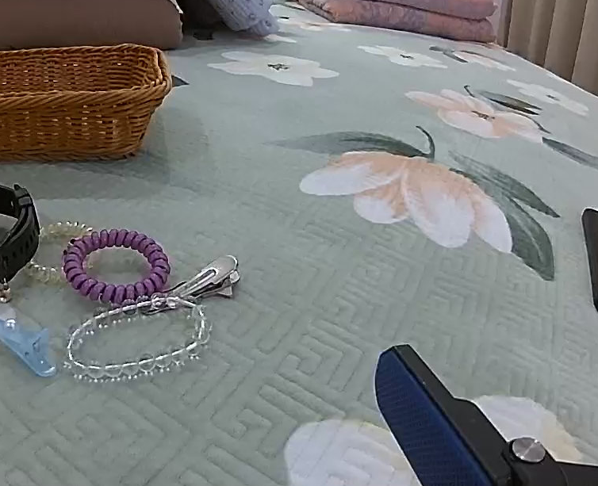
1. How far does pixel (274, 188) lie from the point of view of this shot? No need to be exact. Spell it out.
Three hundred fifty-seven millimetres
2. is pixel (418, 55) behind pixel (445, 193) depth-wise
Yes
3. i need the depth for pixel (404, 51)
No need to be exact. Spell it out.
One thousand seven millimetres
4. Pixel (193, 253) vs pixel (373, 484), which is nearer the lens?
Pixel (373, 484)
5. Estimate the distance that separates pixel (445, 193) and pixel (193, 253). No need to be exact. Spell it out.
Two hundred twenty-five millimetres
